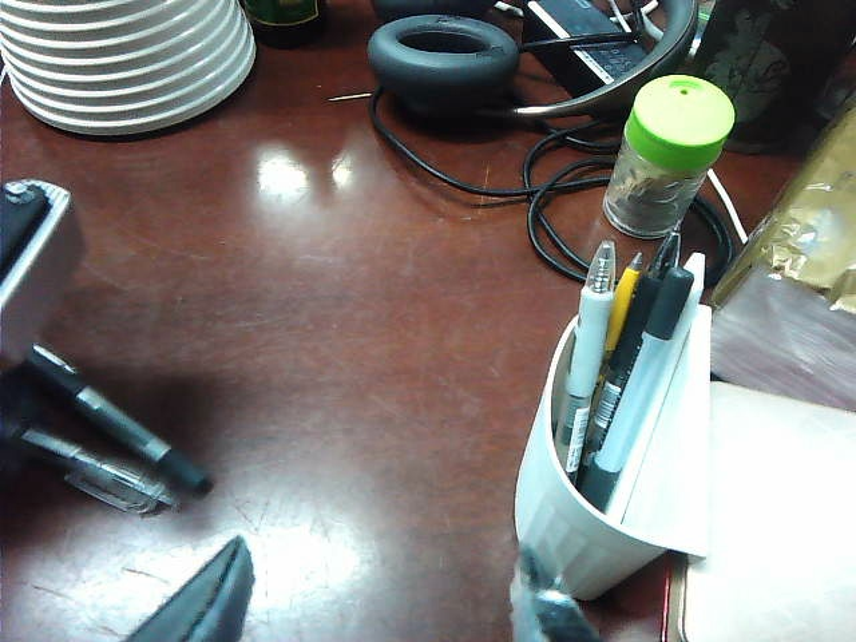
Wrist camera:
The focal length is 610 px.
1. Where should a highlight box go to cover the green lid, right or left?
right
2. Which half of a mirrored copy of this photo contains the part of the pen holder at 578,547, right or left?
left
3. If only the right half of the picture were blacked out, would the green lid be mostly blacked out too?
yes
